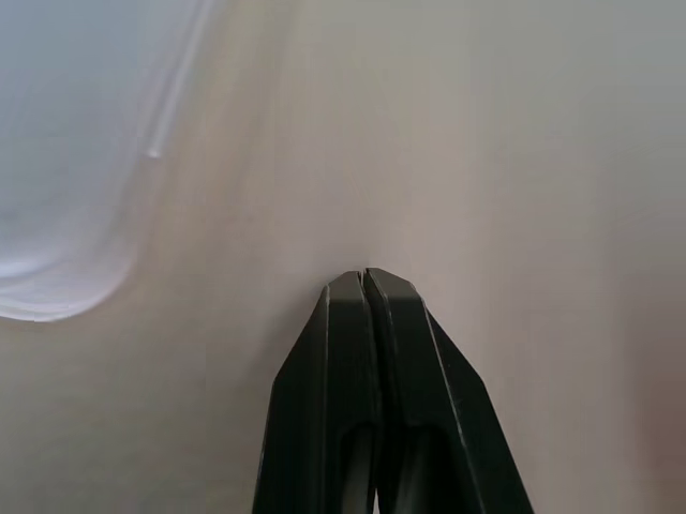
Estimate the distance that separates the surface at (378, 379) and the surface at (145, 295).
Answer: about 6 centimetres
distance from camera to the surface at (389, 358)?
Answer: about 6 centimetres
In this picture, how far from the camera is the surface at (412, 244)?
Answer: about 11 centimetres
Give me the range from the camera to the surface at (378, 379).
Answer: about 6 centimetres
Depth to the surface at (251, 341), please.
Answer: about 9 centimetres
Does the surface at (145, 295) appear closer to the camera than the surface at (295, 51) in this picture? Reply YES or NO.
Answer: YES
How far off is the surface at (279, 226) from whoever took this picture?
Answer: about 11 centimetres
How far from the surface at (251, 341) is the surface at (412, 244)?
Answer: about 5 centimetres
